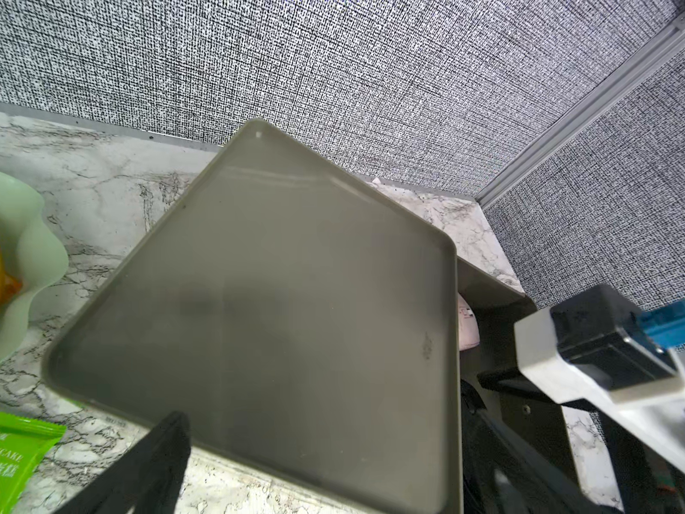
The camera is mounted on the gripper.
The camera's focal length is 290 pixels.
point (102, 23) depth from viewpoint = 32.1 centimeters
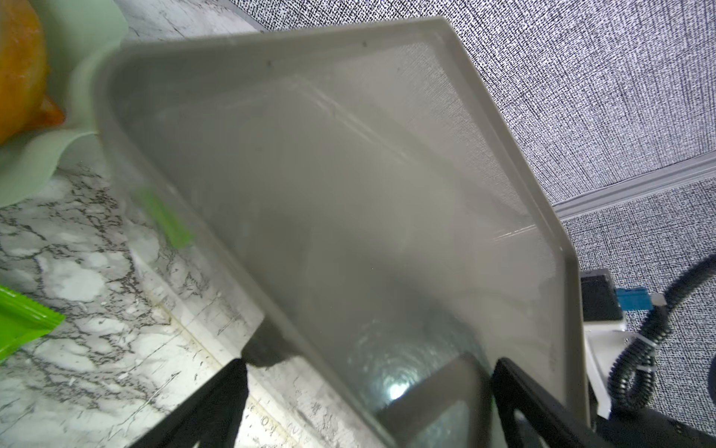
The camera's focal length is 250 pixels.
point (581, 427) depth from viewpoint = 6.2 centimeters
